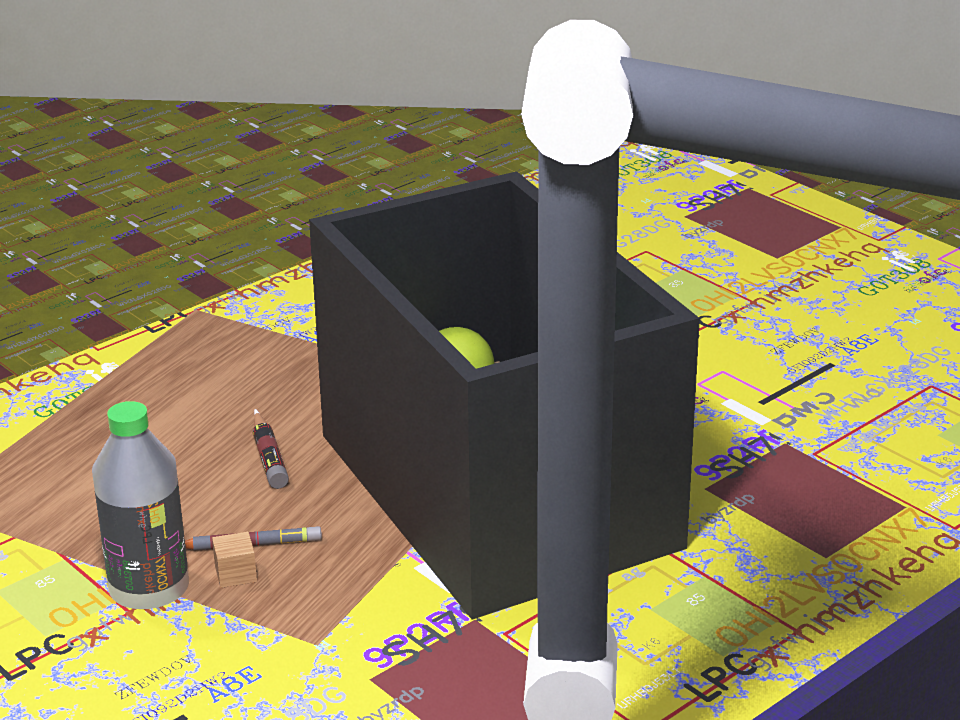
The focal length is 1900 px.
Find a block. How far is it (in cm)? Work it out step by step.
Location: (234, 559)
Edges: (230, 534), (239, 584)
Size in pixels = sqrt((239 - 230)^2 + (584 - 534)^2) = 51 px
Physical size: about 4.1 cm
Distance from the camera = focal length * physical size / size in pixels = 1900 * 4.1 / 51 = 152.7 cm
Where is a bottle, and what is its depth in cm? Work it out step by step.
Location: (139, 513)
Edges: (97, 510), (179, 499)
Size in pixels = sqrt((179 - 97)^2 + (510 - 499)^2) = 83 px
Physical size: about 6.4 cm
Distance from the camera = focal length * physical size / size in pixels = 1900 * 6.4 / 83 = 146.5 cm
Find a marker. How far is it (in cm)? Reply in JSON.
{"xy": [262, 537], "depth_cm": 157.7}
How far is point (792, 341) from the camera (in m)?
1.86
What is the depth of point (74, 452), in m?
1.71
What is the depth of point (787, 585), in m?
1.53
